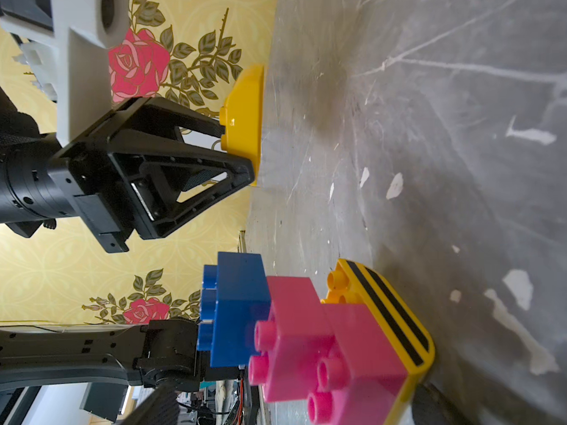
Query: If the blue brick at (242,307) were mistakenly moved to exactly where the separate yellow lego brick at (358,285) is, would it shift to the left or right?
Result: right
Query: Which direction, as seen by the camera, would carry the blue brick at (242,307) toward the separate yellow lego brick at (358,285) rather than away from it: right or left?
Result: right
